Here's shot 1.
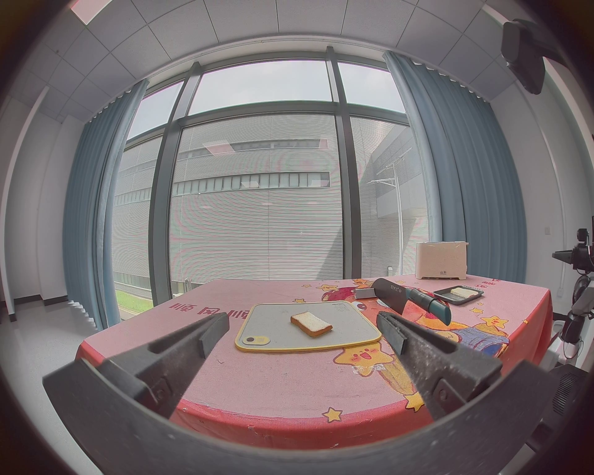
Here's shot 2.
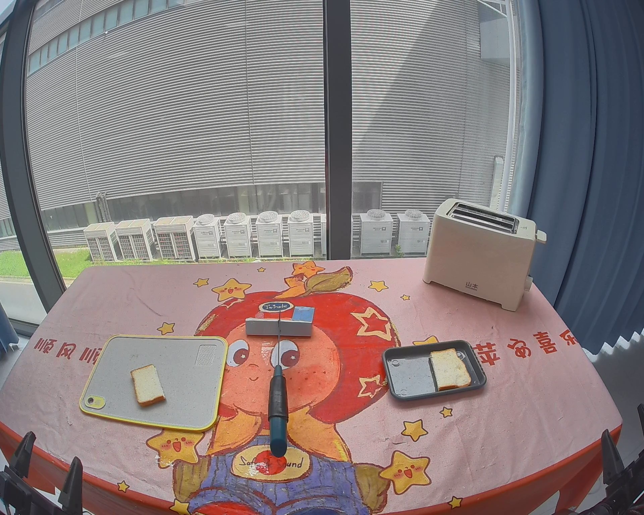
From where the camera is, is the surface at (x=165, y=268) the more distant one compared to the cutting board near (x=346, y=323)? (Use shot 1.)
yes
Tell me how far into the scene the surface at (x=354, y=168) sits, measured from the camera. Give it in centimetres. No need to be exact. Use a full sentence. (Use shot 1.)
Looking through the camera, the surface at (x=354, y=168) is about 97 cm away.
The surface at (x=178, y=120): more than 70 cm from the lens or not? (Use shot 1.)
yes
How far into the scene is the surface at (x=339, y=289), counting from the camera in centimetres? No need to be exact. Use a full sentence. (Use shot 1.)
Along the camera's viewing axis, the surface at (x=339, y=289) is 54 cm out.
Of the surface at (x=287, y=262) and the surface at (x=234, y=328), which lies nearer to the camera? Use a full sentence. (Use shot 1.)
Of the surface at (x=234, y=328) and the surface at (x=287, y=262), the one nearer the lens is the surface at (x=234, y=328).
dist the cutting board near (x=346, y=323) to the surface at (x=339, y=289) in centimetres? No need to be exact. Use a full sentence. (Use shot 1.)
A string stretched from the cutting board near (x=346, y=323) to the surface at (x=339, y=289) would measure 25 cm.
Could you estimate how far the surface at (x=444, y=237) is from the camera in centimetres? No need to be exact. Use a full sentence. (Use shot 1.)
The camera sees the surface at (x=444, y=237) at a depth of 82 cm.
